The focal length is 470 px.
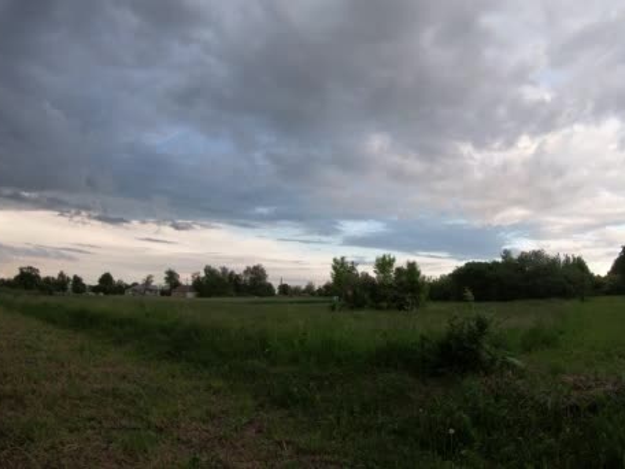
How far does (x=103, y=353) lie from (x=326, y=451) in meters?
8.74

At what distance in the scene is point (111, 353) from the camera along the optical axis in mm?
12183

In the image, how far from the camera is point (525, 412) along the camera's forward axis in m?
5.31

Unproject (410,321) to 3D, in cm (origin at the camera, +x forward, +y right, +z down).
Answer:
(1426, 301, 267)

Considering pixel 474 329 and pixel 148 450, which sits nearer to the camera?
pixel 148 450

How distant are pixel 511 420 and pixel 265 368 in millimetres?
5017

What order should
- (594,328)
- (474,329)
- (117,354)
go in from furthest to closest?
(594,328)
(117,354)
(474,329)

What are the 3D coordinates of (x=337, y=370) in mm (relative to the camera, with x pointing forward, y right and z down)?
(8536, 472, 2470)

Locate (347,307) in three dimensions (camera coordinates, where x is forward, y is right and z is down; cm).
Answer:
(4138, 313, 647)

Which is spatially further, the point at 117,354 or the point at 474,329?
the point at 117,354

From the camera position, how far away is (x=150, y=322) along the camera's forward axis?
51.5 ft

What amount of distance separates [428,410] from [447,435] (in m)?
0.70

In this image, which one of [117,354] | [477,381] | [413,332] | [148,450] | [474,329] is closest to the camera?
[148,450]

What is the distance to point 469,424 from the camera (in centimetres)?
521

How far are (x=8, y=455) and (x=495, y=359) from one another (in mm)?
6837

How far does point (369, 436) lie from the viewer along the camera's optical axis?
18.4 ft

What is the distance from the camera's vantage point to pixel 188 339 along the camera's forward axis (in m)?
12.7

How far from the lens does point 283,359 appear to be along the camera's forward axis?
31.9ft

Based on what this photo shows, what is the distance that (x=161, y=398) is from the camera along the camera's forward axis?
7395 mm

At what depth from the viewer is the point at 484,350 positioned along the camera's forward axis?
25.9 feet

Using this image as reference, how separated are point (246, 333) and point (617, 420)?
8.43 meters

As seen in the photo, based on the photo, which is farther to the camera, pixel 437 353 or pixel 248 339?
pixel 248 339

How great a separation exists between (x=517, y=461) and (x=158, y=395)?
536 centimetres
